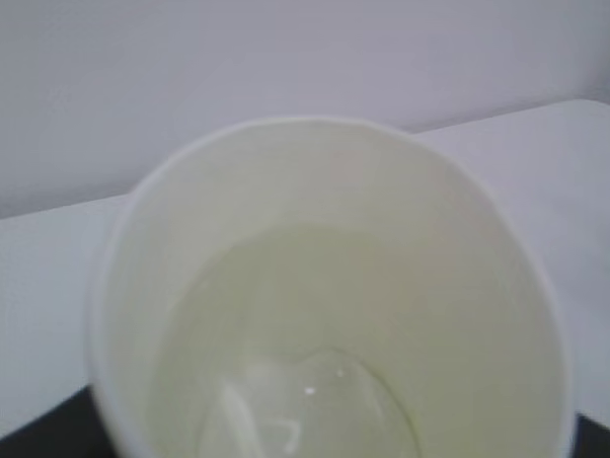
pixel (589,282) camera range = 31.6 centimetres.
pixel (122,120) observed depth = 35.5 centimetres.
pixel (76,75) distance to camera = 32.3 centimetres.
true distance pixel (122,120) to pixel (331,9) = 18.3 centimetres.
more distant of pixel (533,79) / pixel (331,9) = Pixel (533,79).
